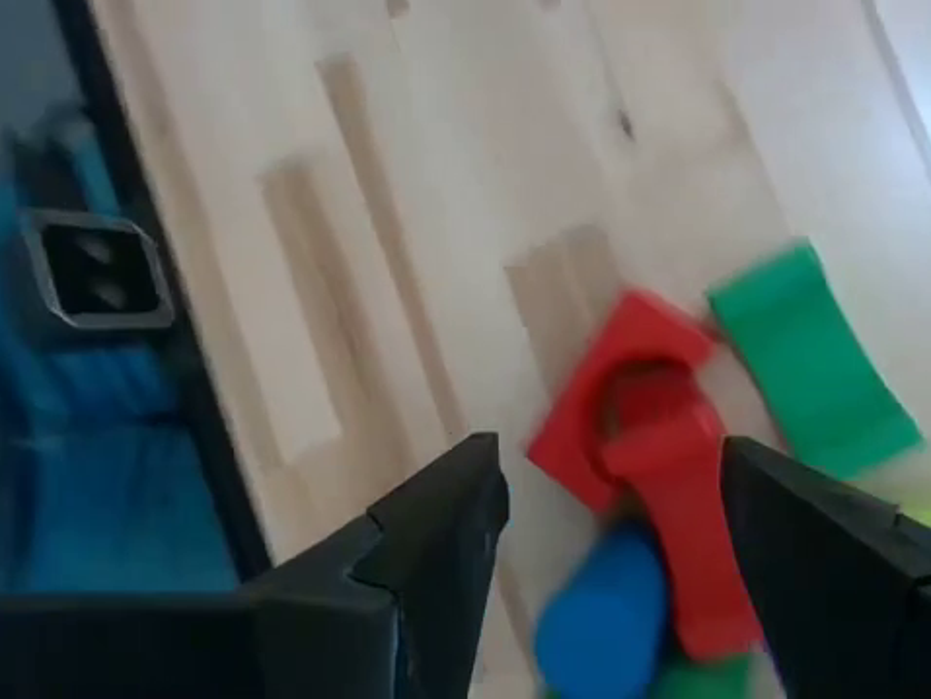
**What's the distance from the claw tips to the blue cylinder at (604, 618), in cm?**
6.3 centimetres

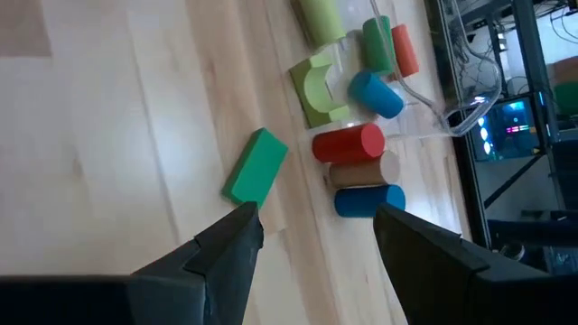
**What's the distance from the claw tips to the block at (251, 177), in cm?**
12.0 centimetres

